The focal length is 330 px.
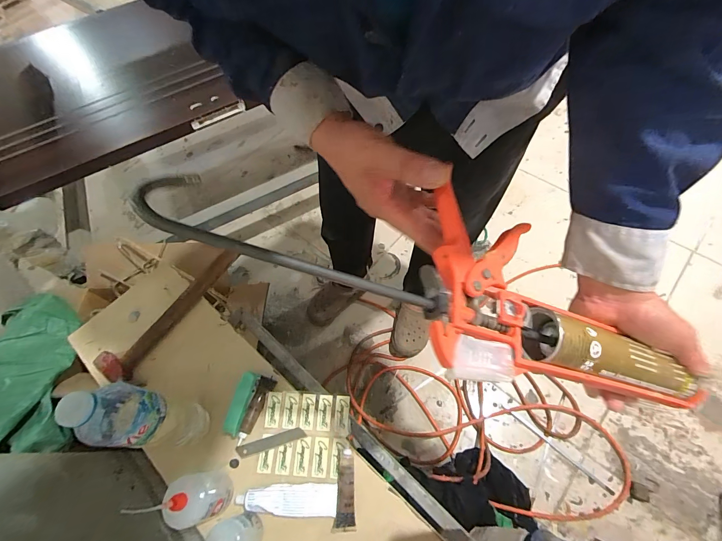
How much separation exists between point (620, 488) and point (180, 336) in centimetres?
109.0

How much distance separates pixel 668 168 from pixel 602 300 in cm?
12.7

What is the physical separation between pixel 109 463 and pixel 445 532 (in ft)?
2.047

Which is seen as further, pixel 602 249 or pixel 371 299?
pixel 371 299

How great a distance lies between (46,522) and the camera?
1.531ft

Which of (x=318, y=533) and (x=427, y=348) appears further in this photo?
(x=427, y=348)

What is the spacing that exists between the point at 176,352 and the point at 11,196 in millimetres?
670

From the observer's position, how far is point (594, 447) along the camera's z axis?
878 millimetres

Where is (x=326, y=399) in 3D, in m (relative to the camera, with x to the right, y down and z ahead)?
(-0.053, 0.198, 0.508)

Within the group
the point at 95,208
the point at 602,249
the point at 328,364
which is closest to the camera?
the point at 602,249

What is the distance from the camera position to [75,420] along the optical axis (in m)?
0.319

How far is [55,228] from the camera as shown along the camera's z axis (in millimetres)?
902

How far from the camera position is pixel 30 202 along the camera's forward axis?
84.4 cm

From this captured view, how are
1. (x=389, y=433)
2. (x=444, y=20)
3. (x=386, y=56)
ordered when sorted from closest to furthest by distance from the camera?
(x=444, y=20)
(x=386, y=56)
(x=389, y=433)

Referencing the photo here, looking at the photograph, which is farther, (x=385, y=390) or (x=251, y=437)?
(x=385, y=390)

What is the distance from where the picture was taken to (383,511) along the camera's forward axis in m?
0.443

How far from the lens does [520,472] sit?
2.839 feet

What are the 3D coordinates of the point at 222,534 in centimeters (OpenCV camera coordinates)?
(-16.1, 30.6, 38.5)

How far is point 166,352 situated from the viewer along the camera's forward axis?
0.567m

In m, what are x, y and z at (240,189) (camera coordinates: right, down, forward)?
(-0.520, -0.352, 1.439)

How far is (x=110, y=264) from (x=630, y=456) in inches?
59.51

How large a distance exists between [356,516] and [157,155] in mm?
1696

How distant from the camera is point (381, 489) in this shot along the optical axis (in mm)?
454
